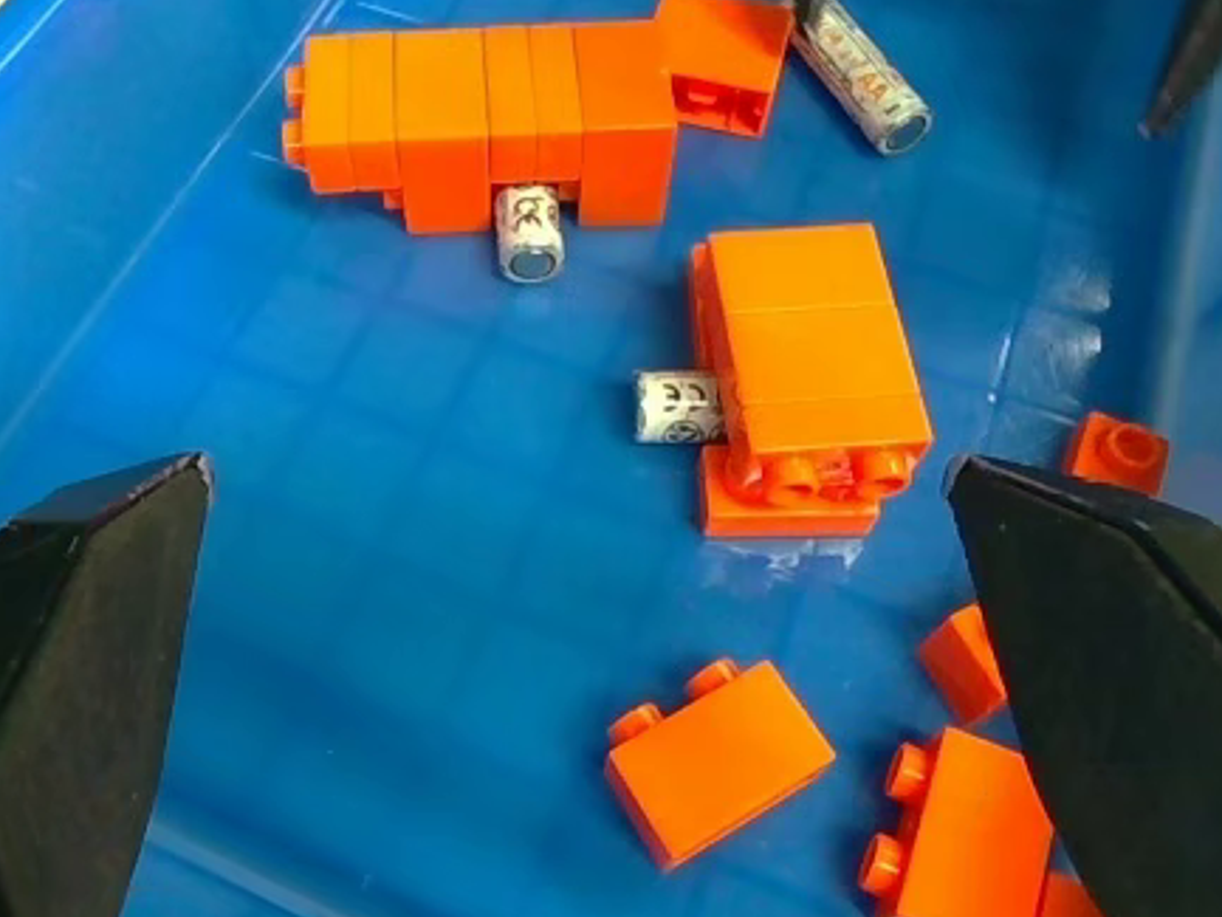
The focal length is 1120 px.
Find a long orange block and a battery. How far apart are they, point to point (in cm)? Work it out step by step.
Long orange block: at (625, 94), depth ≈ 21.0 cm
Battery: at (890, 111), depth ≈ 22.8 cm
Offset across the image ≈ 5.7 cm
Depth offset = 22.8 - 21.0 = 1.8 cm
Total distance = √(offset across the image² + depth offset²) = √(5.7² + 1.8²) = 6.0 cm
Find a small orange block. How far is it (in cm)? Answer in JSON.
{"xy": [1116, 450], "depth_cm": 18.9}
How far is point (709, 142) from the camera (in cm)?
24.0
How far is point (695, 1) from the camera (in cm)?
24.5
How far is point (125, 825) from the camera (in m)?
0.08
